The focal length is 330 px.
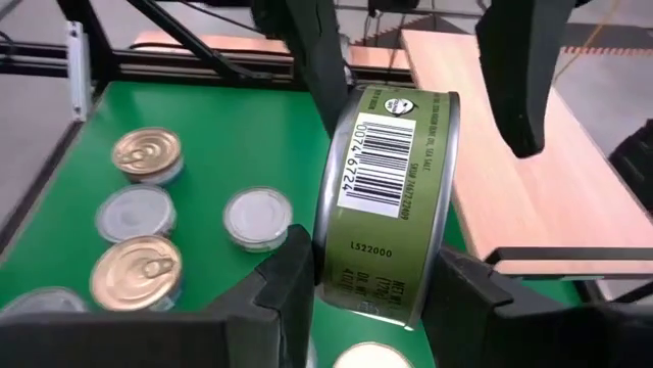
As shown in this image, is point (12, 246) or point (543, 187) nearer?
point (543, 187)

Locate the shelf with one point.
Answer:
(507, 155)

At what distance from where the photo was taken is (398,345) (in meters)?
0.37

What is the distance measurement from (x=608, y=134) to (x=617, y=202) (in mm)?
2239

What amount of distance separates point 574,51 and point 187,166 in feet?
10.62

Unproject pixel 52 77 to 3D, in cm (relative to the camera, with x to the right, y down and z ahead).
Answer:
(-49.6, -19.3, 58.1)

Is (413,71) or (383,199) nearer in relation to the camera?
(383,199)

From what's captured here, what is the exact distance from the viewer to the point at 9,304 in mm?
334

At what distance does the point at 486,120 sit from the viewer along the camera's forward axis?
1.316 ft

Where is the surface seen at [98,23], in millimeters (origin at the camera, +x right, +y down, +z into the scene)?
(-376, -262, 528)

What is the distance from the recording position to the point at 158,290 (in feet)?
1.11

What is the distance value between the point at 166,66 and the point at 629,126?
2674 mm

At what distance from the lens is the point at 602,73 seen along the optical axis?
2482mm

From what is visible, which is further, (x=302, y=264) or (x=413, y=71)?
(x=413, y=71)

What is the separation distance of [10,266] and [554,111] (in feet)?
2.26

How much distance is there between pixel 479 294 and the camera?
6.6cm

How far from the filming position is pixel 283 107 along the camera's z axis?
0.60 m

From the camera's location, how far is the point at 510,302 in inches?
2.42
